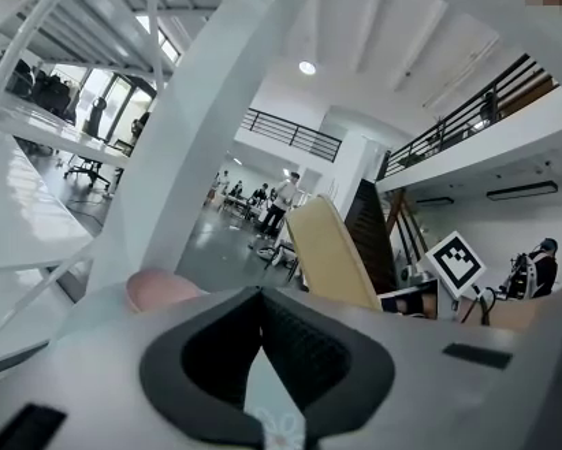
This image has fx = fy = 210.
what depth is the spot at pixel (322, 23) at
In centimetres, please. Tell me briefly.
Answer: The camera sees the spot at pixel (322, 23) at a depth of 413.4 cm.
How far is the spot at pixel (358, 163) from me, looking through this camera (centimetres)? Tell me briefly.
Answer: The spot at pixel (358, 163) sits 238.5 cm from the camera.
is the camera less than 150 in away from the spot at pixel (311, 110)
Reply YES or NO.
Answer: NO
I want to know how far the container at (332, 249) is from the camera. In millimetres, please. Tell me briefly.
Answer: Relative to the camera, the container at (332, 249) sits at a depth of 182 mm.
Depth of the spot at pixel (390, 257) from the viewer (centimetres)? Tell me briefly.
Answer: The spot at pixel (390, 257) appears at a camera distance of 365.8 cm.
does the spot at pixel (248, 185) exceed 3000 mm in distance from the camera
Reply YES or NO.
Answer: YES
